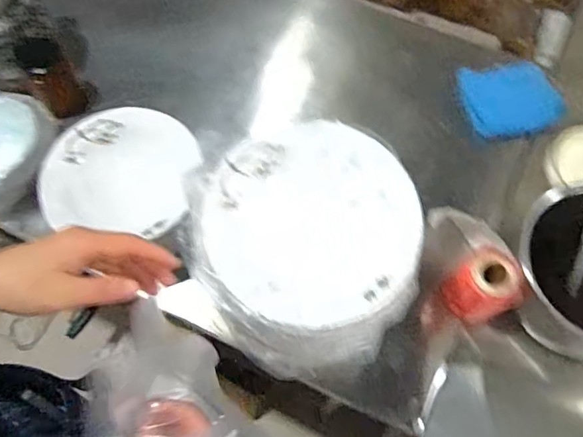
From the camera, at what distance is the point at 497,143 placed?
0.80 meters

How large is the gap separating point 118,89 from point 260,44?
242 millimetres

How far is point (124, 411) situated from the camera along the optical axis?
432 mm

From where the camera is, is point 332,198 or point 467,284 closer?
point 332,198

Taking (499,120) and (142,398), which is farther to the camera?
(499,120)

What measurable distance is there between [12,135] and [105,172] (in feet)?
0.63

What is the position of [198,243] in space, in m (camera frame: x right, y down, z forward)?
(-0.086, 0.024, 0.479)

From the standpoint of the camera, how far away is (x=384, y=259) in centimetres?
46.9

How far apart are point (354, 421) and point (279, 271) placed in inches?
37.82

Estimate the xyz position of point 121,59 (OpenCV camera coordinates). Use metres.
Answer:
(-0.278, -0.260, 0.843)

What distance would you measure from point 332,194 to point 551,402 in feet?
1.76

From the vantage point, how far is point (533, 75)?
806mm

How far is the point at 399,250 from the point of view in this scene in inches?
18.44

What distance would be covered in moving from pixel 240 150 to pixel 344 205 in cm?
11.1

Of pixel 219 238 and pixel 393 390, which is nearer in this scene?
pixel 219 238

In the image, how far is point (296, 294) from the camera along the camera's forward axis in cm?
45.7

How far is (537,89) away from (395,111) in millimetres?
207

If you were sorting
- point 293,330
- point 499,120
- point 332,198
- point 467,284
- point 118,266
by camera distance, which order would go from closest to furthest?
point 118,266
point 293,330
point 332,198
point 467,284
point 499,120

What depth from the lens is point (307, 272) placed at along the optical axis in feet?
1.54

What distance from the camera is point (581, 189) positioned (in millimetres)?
626

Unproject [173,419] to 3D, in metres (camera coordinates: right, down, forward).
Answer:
(-0.100, 0.169, 0.436)

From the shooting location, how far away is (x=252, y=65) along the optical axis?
85.0 cm

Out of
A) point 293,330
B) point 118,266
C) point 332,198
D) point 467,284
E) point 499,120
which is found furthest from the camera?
point 499,120
